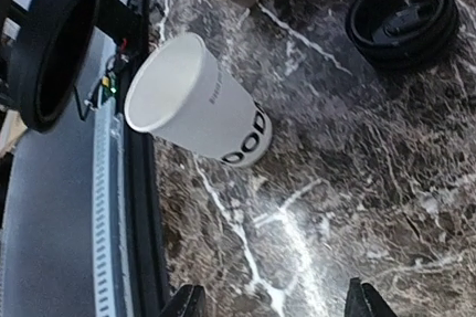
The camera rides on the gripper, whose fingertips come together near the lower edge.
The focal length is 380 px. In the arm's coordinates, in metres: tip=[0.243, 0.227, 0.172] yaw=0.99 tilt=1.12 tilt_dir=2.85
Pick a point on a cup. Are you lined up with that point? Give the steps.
Cup: pixel (186, 101)
Where the gripper would land if lowered straight down: (407, 312)
Gap right in the image ≈ -0.105 m
Gap up in the image ≈ 0.138 m
Image right, in the arm's axes = (cos(yaw), sin(yaw)) = (cos(0.99), sin(0.99)) = (0.549, 0.836)
Image up, in the arm's axes = (-sin(yaw), cos(yaw)) = (-0.836, 0.549)
Move = gap right · image right + gap up · image up = -0.105 · (0.549, 0.836) + 0.138 · (-0.836, 0.549) = (-0.173, -0.012) m
New position = tip + move = (0.243, 0.227) + (-0.173, -0.012) = (0.070, 0.215) m
Distance to move = √((-0.173)² + (-0.012)²) = 0.173 m
Lined up (within 0.02 m)? 0.173 ≥ 0.02, so no
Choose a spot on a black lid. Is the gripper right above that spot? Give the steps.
Black lid: pixel (403, 20)
Where the gripper would land if lowered straight down: (407, 312)
Gap right in the image ≈ 0.041 m
Gap up in the image ≈ 0.209 m
Image right, in the arm's axes = (cos(yaw), sin(yaw)) = (cos(0.99), sin(0.99)) = (0.549, 0.836)
Image up, in the arm's axes = (-sin(yaw), cos(yaw)) = (-0.836, 0.549)
Move = gap right · image right + gap up · image up = 0.041 · (0.549, 0.836) + 0.209 · (-0.836, 0.549) = (-0.152, 0.149) m
New position = tip + move = (0.243, 0.227) + (-0.152, 0.149) = (0.091, 0.376) m
Distance to move = √((-0.152)² + 0.149²) = 0.213 m
Lined up (within 0.02 m)? 0.213 ≥ 0.02, so no
